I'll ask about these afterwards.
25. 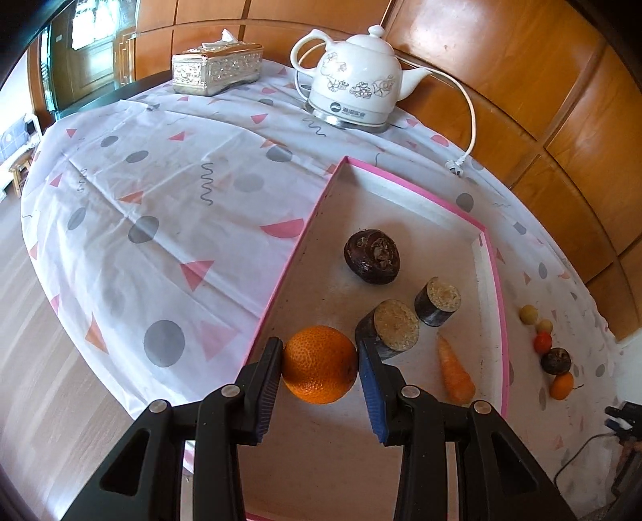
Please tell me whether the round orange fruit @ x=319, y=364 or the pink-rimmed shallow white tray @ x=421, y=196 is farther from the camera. the pink-rimmed shallow white tray
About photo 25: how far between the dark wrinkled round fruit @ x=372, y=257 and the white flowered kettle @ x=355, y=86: ~288 millimeters
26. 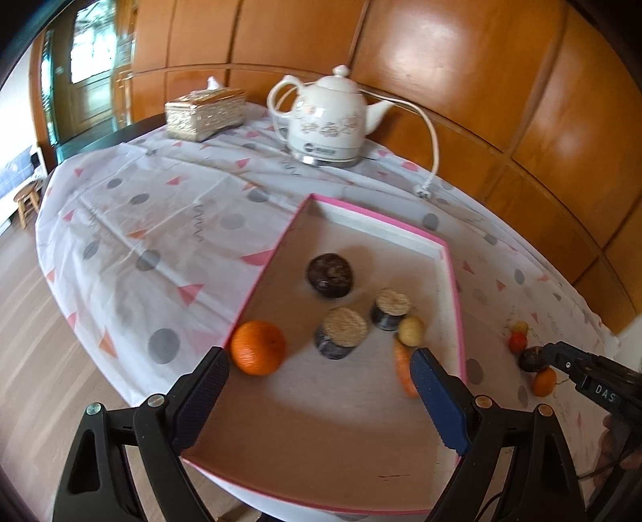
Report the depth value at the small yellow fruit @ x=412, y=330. ~195 millimeters
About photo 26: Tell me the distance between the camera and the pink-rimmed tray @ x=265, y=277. ~208 millimeters
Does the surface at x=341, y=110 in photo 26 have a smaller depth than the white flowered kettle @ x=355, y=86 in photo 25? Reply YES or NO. NO
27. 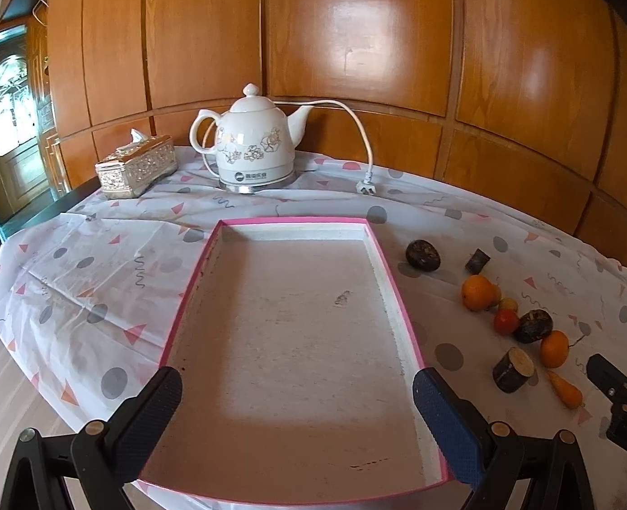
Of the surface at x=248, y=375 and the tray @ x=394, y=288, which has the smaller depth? the surface at x=248, y=375
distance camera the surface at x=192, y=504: ~115 millimeters
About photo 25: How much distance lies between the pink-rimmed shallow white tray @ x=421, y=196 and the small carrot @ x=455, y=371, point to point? ~180 millimeters
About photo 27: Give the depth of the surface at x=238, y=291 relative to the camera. ~265 millimeters
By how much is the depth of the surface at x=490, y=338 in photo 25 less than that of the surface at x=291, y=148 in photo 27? 299 millimeters
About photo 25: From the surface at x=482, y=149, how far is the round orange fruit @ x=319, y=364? ~515 millimeters
